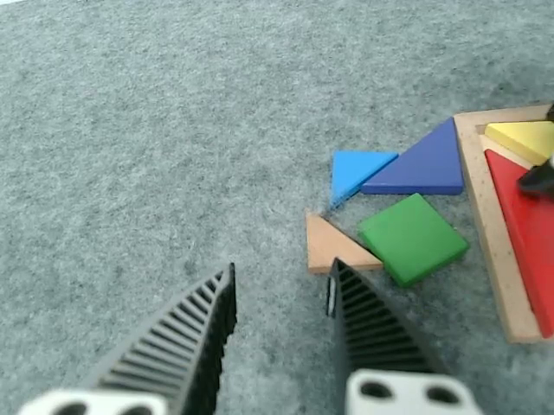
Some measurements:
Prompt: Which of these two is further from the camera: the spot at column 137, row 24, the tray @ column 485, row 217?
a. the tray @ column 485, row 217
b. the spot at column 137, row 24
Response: b.

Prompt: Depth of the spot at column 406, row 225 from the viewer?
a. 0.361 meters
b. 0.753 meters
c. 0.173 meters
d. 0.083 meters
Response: c.

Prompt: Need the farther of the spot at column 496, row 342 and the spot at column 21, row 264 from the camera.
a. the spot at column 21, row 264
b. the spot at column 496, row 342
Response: a.

